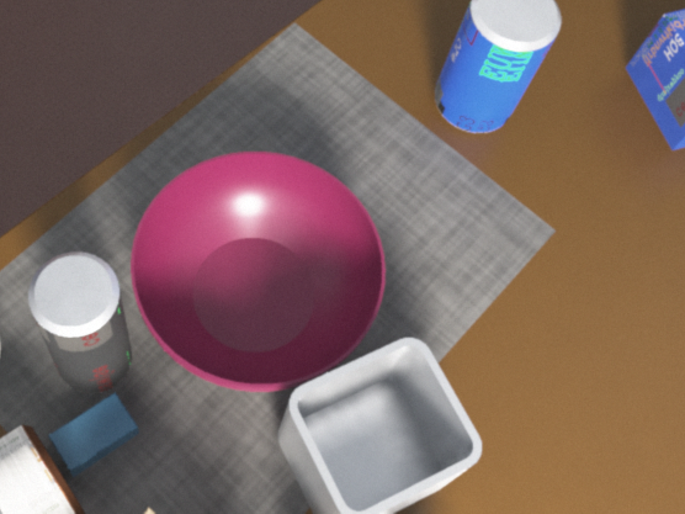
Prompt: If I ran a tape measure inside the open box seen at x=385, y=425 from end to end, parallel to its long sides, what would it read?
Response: 8.9 centimeters.

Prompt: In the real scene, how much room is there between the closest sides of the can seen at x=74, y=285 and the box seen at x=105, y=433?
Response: 0.8 centimeters.

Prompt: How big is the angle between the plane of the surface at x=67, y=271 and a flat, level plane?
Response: 0°.

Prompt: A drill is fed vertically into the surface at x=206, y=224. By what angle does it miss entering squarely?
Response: 39°.

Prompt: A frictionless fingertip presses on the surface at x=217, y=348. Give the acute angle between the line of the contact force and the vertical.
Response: 32°.

